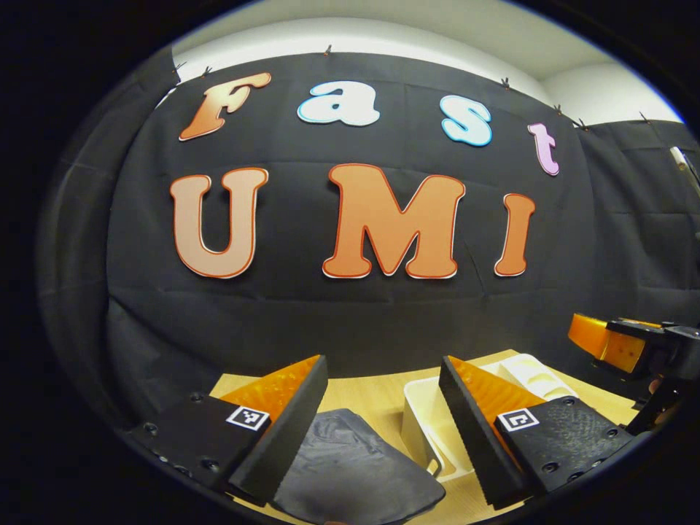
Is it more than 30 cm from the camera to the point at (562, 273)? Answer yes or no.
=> Yes.
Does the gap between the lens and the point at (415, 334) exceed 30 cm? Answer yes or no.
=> Yes.
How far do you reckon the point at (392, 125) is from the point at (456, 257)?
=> 46.4 cm.
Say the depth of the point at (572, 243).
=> 66.3 cm.
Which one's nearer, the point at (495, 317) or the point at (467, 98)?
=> The point at (467, 98).
